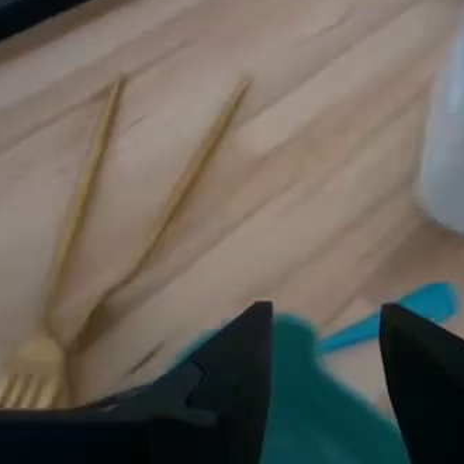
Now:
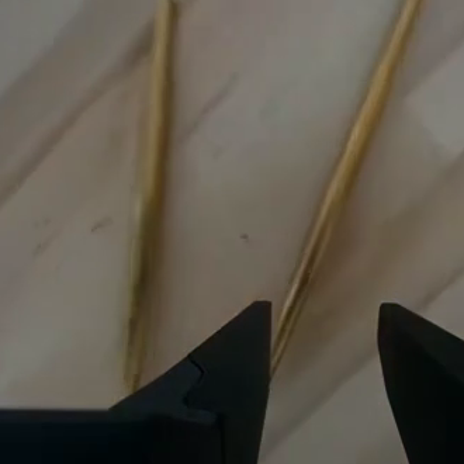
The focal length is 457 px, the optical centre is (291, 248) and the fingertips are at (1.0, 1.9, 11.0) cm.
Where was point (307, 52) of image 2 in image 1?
[187, 107]
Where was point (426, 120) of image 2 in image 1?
[246, 139]
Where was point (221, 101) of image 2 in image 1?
[141, 121]
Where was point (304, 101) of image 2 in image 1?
[184, 126]
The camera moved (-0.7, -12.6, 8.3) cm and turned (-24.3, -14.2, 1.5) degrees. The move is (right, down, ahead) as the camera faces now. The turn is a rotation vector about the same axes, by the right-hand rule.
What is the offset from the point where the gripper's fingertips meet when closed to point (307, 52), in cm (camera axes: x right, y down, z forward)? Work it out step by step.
In image 1: (187, 107)
Lens distortion: small
Without the rotation = (187, 107) rotated by (24.3, 14.2, -1.5) degrees = (284, -144)
Shift in y = -144 - 52 = -196 px
Pixels from centre = -144 - 248 = -392 px
Depth = (focal length × move down - pixels from centre × move ahead) / shift = (457 × (-12.6) - (-392) × 8.3) / (-196) = (-5758.2 - (-3253.6)) / (-196) = -2504.6 / (-196) = 12.8 cm
Right of the camera = (x - centre x) × depth / focal length = (307 - 291) × 12.8 / 457 = 0.4 cm
Down from the camera = (y - centre y) × depth / focal length = (52 - 248) × 12.8 / 457 = -5.5 cm
Offset = (right, down, depth) - fingertips = (0.4, -5.5, 12.8) - (1.0, 1.9, 11.0) = (-0.6, -7.4, 1.8) cm
Between the fingers? no
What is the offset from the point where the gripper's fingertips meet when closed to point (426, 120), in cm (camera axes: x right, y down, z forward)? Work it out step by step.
In image 1: (246, 139)
Lens distortion: small
Without the rotation = (246, 139) rotated by (24.3, 14.2, -1.5) degrees = (358, -108)
Shift in y = -108 - 120 = -228 px
Pixels from centre = -108 - 248 = -356 px
Depth = (focal length × move down - pixels from centre × move ahead) / shift = (457 × (-12.6) - (-356) × 8.3) / (-228) = (-5758.2 - (-2954.8)) / (-228) = -2803.4 / (-228) = 12.3 cm
Right of the camera = (x - centre x) × depth / focal length = (426 - 291) × 12.3 / 457 = 3.6 cm
Down from the camera = (y - centre y) × depth / focal length = (120 - 248) × 12.3 / 457 = -3.4 cm
Offset = (right, down, depth) - fingertips = (3.6, -3.4, 12.3) - (1.0, 1.9, 11.0) = (2.6, -5.3, 1.3) cm
Between the fingers? no
